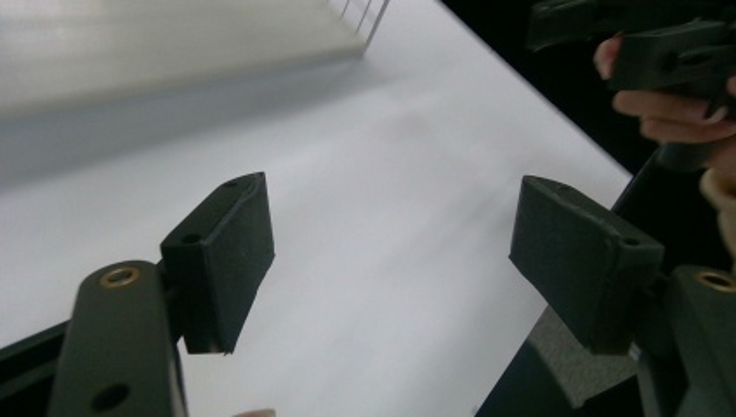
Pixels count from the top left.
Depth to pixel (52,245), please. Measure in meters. Roughly 0.189 meters.
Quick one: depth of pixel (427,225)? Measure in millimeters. Roughly 304 millimeters.
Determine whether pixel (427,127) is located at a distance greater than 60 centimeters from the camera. Nope.
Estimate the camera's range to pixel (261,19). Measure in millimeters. Roughly 338 millimeters.
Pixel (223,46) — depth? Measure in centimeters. Roughly 30.1 centimeters.
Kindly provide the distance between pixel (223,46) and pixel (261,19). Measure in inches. Roughly 2.3 inches.
